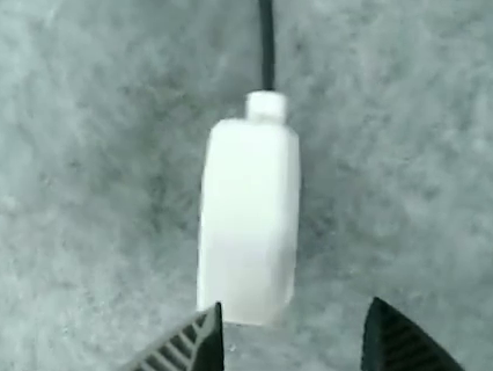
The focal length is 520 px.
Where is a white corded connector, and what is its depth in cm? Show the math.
Position in the image: (249, 224)
Endpoints: (210, 135), (299, 141)
Apparent size = √((299 − 210)² + (141 − 135)²) = 89 px
True size ≈ 2.5 cm
Distance = focal length × true size / apparent size = 520 × 2.5 / 89 = 14.6 cm
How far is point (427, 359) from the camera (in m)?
0.104
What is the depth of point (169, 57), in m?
0.151
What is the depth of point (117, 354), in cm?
17.8
